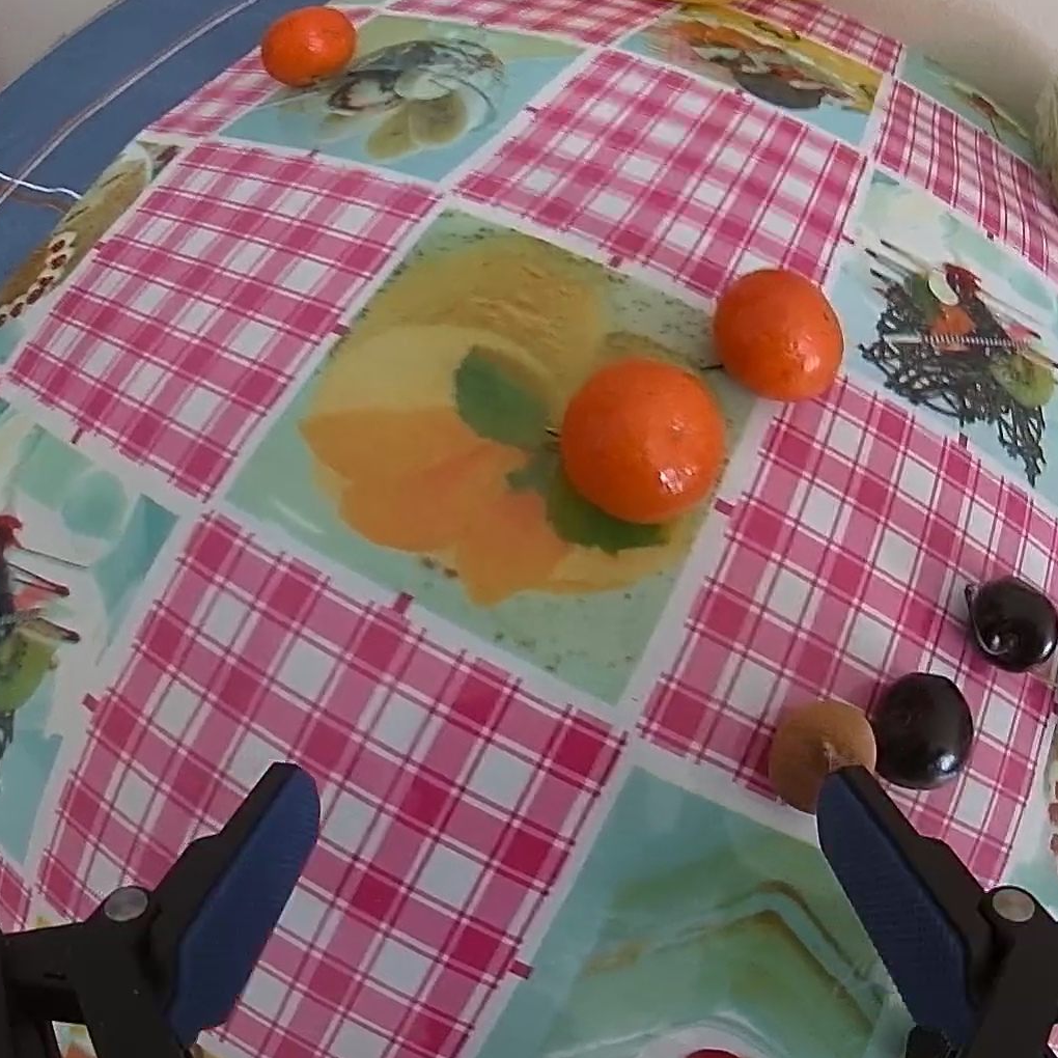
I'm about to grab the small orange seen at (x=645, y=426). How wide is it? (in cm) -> Approx. 3.7 cm
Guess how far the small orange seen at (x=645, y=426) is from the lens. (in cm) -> Approx. 13.0 cm
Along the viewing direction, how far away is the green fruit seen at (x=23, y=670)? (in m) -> Approx. 0.132 m
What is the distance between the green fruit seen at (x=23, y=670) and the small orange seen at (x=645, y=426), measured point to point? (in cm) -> Approx. 18.1 cm
